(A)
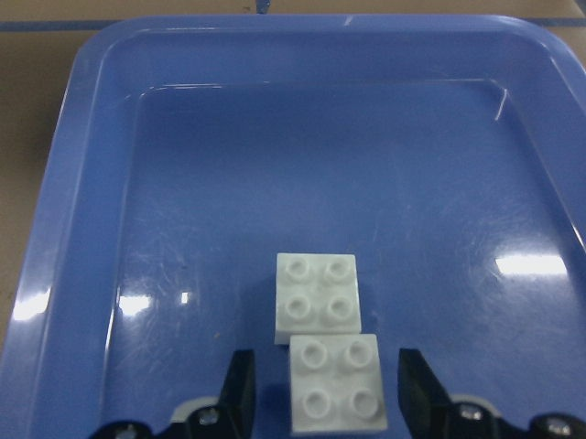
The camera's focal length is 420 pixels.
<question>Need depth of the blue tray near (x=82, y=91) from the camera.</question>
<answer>roughly 200 mm</answer>
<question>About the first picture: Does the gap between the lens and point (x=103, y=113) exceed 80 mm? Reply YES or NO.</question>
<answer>YES</answer>
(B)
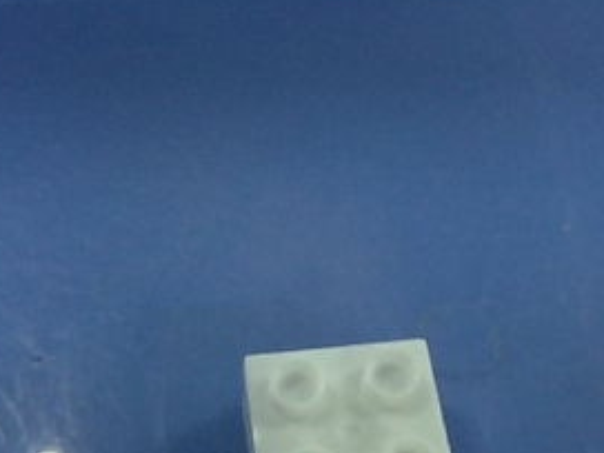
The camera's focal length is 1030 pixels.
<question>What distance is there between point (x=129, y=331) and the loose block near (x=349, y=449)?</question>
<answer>roughly 55 mm</answer>
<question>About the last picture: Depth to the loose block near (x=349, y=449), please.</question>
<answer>roughly 167 mm</answer>
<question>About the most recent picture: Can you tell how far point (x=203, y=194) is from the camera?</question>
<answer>roughly 218 mm</answer>
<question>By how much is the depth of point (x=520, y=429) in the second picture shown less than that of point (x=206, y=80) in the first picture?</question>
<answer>55 mm</answer>
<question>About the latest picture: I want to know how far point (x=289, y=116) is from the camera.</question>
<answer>roughly 231 mm</answer>
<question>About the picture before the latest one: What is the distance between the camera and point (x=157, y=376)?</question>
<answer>roughly 164 mm</answer>
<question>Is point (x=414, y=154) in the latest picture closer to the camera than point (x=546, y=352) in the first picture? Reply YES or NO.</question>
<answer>NO</answer>
